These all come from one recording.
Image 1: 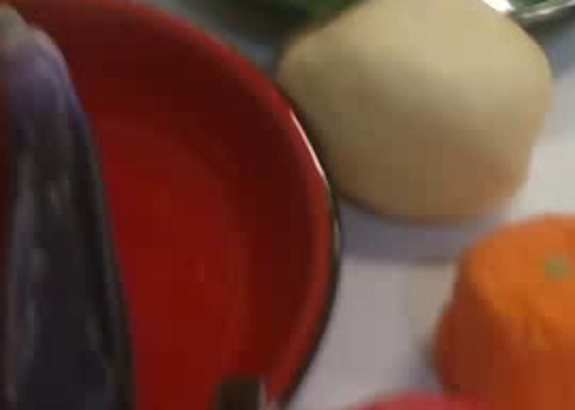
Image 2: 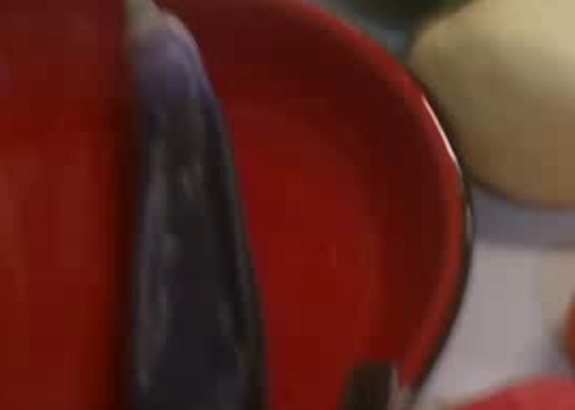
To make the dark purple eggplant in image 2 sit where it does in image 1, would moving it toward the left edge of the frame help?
yes
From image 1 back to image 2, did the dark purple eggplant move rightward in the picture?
yes
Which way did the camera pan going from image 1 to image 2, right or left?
left
